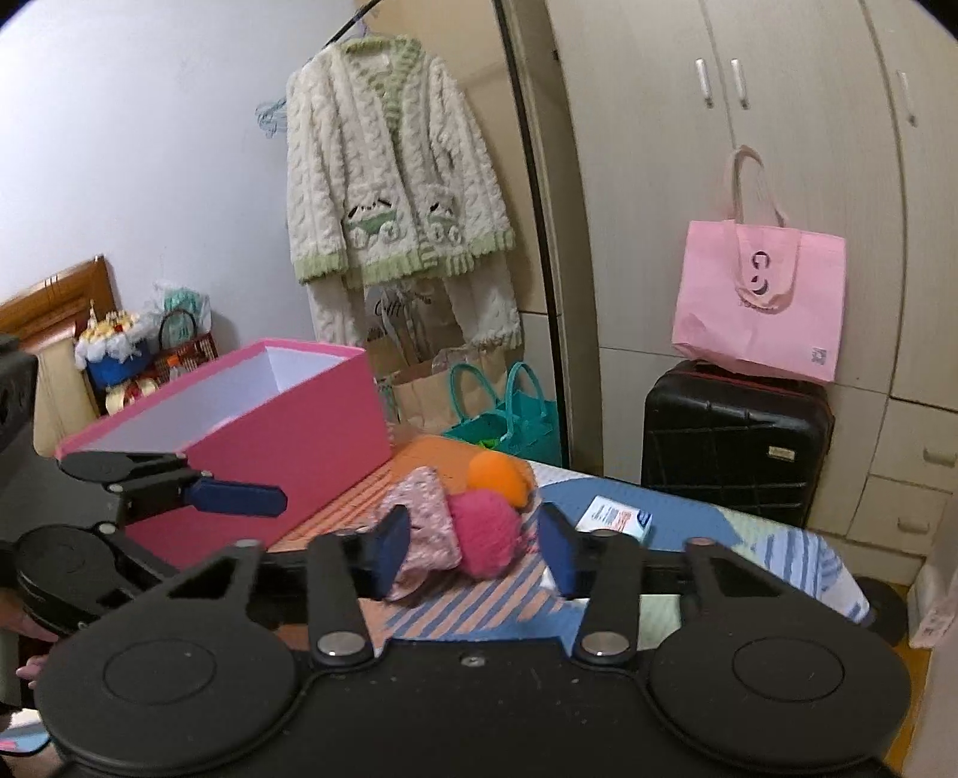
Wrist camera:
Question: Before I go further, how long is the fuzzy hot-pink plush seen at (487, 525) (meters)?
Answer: I make the fuzzy hot-pink plush seen at (487, 525) about 0.055 meters.

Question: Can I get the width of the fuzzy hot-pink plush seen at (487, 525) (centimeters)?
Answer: Looks like 3.8 centimeters.

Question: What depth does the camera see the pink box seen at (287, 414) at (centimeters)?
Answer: I'd say 31.4 centimeters.

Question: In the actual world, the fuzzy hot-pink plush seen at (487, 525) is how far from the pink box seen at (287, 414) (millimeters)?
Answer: 170 millimeters or so.

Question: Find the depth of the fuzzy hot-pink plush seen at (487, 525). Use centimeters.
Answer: 25.5 centimeters from the camera.

